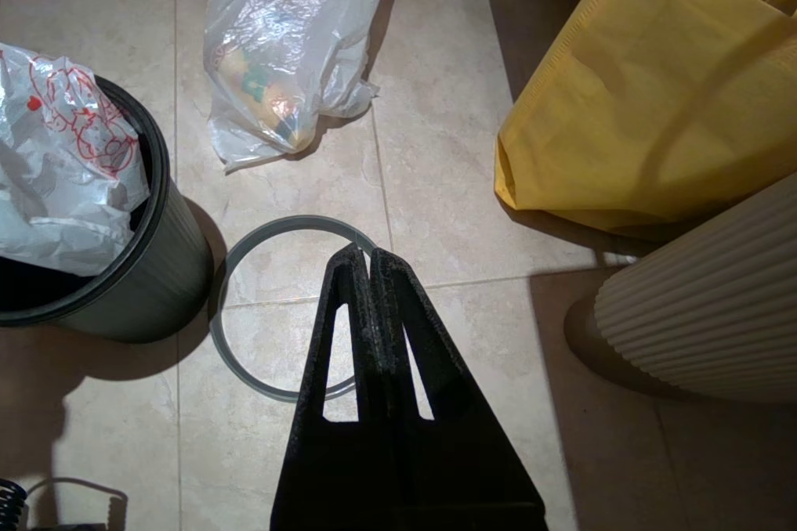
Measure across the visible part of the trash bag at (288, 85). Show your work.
Physical span ≈ 22.6 cm
Opposite edges: (213, 85), (372, 85)
Apparent span = 372 − 213 = 159 px
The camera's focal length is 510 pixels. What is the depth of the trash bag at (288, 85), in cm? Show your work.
Depth = focal length × physical span ÷ apparent span = 510 × 22.6 ÷ 159 = 72.5 cm
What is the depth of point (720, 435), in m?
0.613
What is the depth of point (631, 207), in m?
0.573
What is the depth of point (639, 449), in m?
0.611
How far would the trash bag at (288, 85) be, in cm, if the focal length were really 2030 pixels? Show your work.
Depth = focal length × physical span ÷ apparent span = 2030 × 22.6 ÷ 159 = 288.5 cm
